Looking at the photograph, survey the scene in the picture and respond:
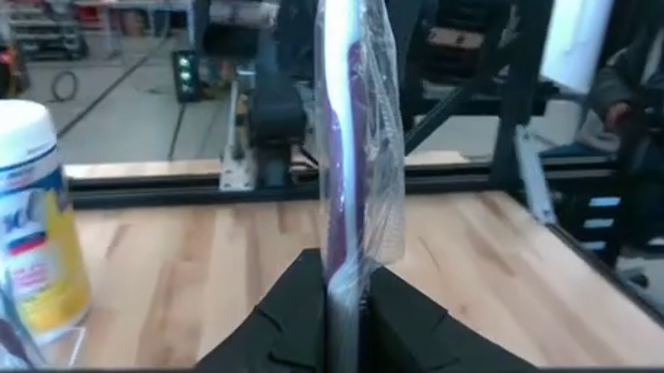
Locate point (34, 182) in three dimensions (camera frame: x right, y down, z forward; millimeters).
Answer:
(-240, -4, 358)

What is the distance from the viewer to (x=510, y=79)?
0.678 metres

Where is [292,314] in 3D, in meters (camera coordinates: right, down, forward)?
(-0.006, 0.020, 0.073)

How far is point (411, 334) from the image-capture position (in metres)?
0.068

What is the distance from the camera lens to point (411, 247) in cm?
62.3

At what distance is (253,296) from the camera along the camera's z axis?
515 mm

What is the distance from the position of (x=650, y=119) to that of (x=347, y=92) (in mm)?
848

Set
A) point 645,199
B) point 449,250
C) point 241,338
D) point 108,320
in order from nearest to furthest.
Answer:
point 241,338 < point 108,320 < point 449,250 < point 645,199

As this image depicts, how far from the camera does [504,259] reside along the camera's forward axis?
0.609m

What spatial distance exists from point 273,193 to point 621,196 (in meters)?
0.578

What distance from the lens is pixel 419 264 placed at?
0.586m

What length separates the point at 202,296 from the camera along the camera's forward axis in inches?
20.10

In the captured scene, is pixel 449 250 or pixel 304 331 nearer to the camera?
pixel 304 331

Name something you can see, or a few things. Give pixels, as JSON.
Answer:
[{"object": "clear wrapper", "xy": [347, 99]}]

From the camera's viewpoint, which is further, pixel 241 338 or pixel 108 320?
pixel 108 320

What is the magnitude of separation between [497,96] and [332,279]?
0.672 m

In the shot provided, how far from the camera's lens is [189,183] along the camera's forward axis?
2.300 ft

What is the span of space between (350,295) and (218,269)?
0.498 m
